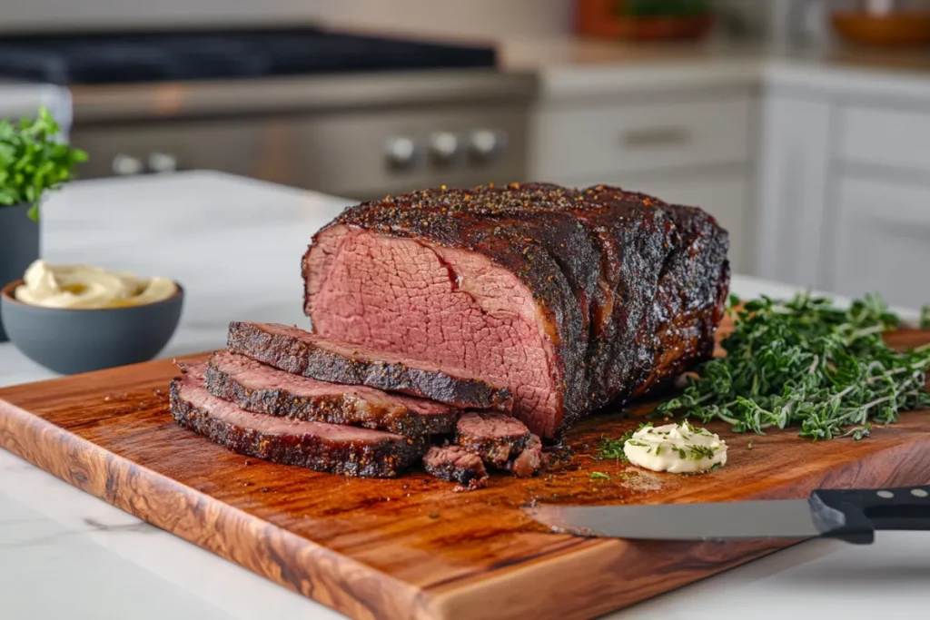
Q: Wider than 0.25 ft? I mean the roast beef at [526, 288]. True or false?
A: True
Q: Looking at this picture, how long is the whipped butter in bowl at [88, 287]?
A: 0.3 ft
